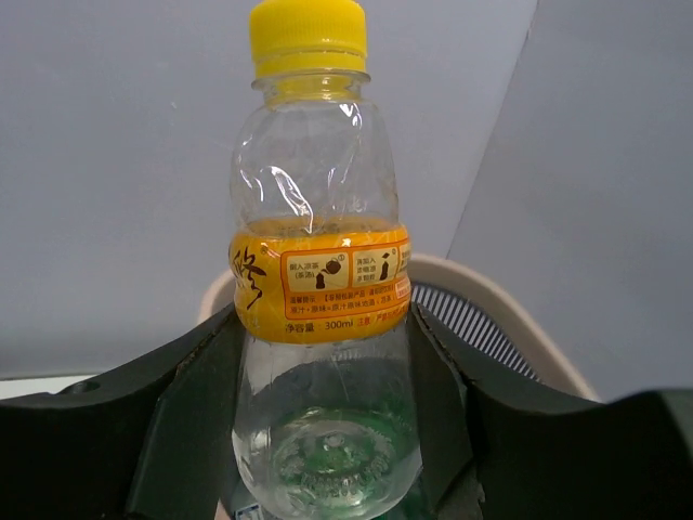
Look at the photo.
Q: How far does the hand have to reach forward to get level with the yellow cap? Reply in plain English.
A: About 0.03 metres along the axis.
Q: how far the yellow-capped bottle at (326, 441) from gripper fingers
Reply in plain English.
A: That's about 0.04 metres.
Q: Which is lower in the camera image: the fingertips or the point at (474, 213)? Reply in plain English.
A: The fingertips are lower in the camera image.
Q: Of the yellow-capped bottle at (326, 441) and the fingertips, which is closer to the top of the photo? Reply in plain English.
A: The fingertips are closer to the top edge than the yellow-capped bottle at (326, 441).
